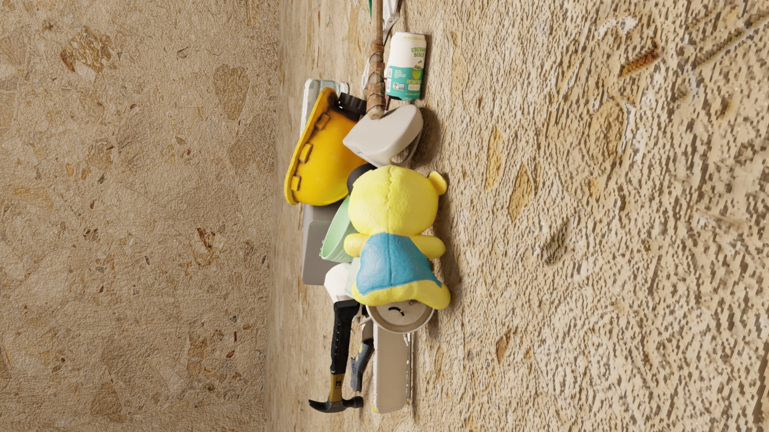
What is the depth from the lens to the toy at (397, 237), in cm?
77.5
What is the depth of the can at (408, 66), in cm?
85.9
